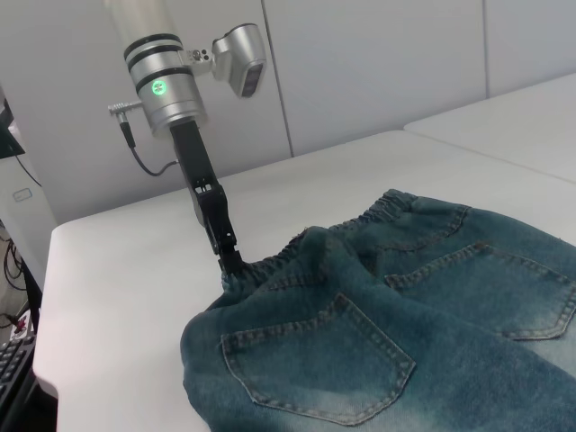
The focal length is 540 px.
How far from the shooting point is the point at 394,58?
0.90 metres

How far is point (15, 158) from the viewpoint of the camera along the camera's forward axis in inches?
56.62

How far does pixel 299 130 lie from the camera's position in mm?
897

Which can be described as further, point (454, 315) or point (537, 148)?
point (537, 148)

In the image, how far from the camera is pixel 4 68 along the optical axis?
74.1 centimetres

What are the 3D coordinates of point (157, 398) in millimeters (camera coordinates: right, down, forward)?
(-102, 135, 409)

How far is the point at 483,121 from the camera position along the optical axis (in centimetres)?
88.9

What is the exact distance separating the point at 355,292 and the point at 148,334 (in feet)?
0.62

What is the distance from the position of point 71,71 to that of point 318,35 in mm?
363

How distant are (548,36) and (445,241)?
637 mm

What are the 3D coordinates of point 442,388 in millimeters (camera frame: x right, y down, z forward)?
(95, 110, 351)

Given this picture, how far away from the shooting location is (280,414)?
1.205ft

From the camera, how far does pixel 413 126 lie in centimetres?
93.8

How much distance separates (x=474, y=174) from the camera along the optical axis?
69.1cm

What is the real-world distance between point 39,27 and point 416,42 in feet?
1.85

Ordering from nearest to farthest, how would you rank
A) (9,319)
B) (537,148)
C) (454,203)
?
(454,203), (537,148), (9,319)

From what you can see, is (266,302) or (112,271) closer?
(266,302)

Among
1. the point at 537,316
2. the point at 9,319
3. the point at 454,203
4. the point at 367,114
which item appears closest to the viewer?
the point at 537,316

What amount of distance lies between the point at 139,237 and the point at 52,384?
28.3 cm

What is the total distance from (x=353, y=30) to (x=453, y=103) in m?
0.24

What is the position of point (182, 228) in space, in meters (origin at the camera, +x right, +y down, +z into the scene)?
(-0.146, 0.015, 0.716)

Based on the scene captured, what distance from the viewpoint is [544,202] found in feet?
1.91
